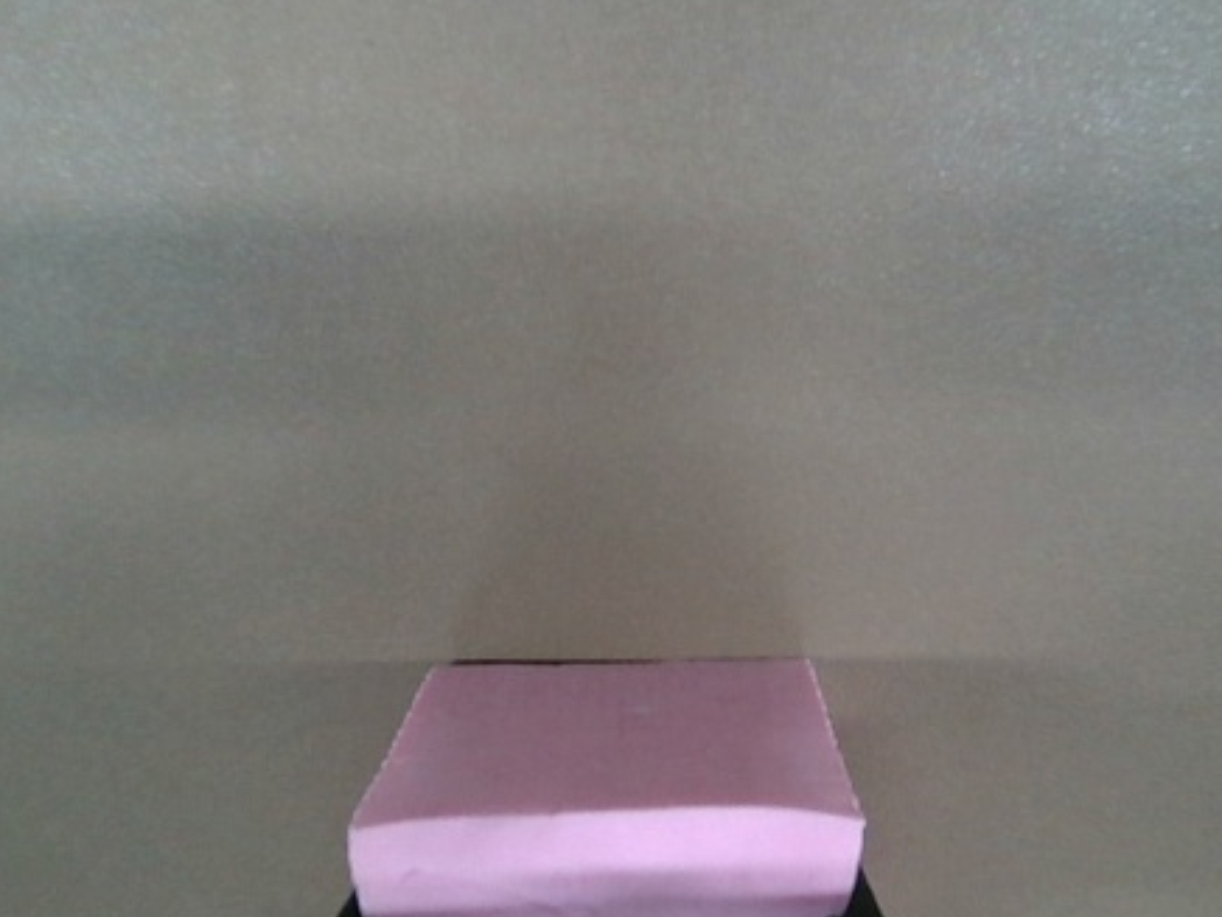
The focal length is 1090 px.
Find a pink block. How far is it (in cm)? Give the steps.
Pixel: (606, 856)
Opposite edges: (366, 908), (842, 904)
Span in pixels = sqrt((842 - 366)**2 + (908 - 904)**2) = 476 px
Physical span ~ 5.7 cm
Distance from the camera = focal length * physical span / span in pixels = 1090 * 5.7 / 476 = 13.1 cm
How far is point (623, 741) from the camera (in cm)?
14.7
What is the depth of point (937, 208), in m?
0.164
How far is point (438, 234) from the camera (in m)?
0.166
